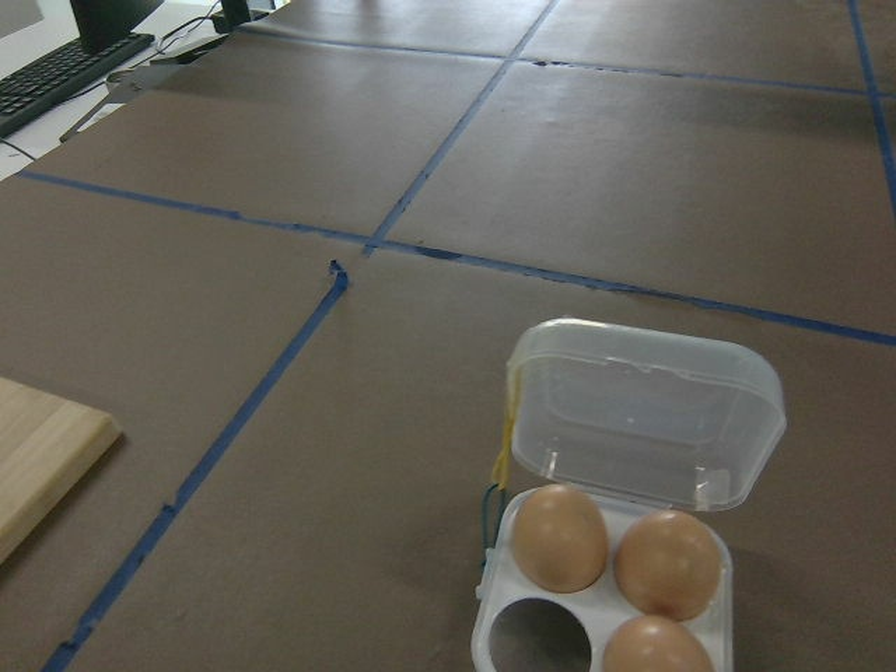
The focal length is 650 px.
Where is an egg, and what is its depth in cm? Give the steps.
Location: (562, 546)
Opposite edges: (560, 485), (560, 592)
Size in pixels = 592 - 485 = 107 px
Real size ~ 4.4 cm
Depth = focal length * real size / size in pixels = 650 * 4.4 / 107 = 26.7 cm
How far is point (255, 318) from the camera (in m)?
0.477
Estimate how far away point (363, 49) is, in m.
0.859
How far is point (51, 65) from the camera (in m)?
1.103
